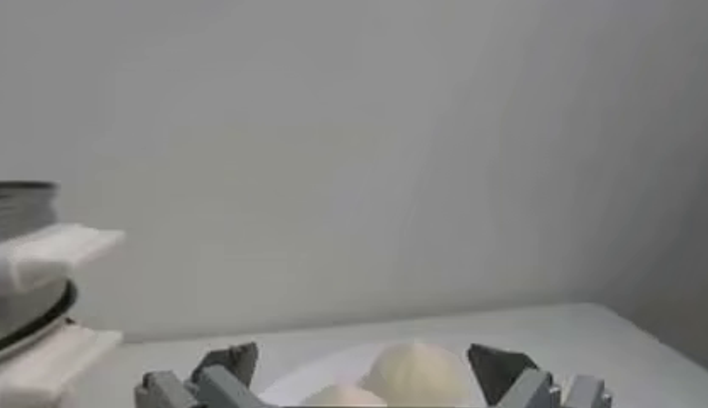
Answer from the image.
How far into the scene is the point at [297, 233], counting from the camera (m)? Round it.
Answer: Looks like 0.67 m.
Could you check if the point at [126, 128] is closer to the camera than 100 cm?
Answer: yes
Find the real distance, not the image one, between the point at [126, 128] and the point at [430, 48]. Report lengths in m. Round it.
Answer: Roughly 0.36 m in a straight line.
